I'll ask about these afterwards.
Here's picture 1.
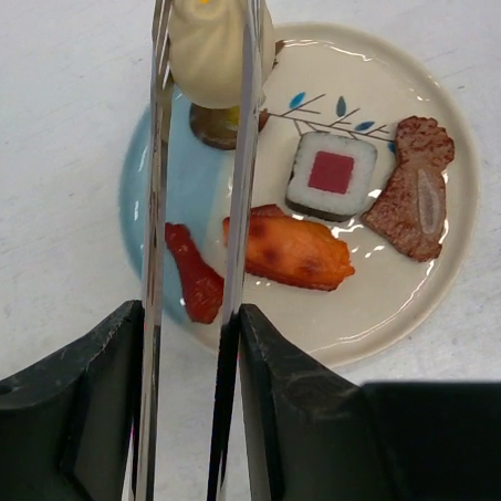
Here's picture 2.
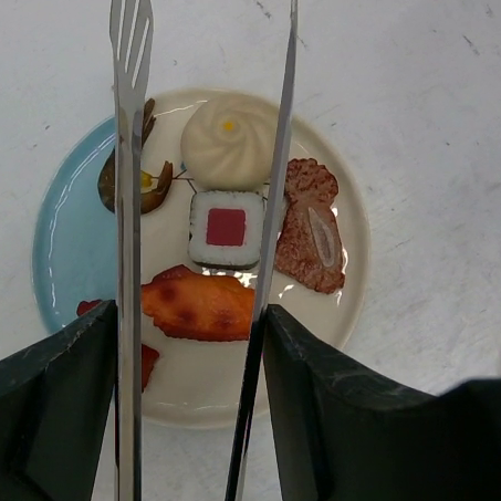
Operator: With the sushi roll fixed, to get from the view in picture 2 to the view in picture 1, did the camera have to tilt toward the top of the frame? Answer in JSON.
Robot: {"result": "no"}
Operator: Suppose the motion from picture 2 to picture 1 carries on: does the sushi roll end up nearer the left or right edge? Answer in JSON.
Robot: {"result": "right"}
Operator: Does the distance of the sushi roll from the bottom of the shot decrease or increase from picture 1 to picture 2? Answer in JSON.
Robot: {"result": "decrease"}
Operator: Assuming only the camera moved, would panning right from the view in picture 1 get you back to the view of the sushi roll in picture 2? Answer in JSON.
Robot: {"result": "yes"}
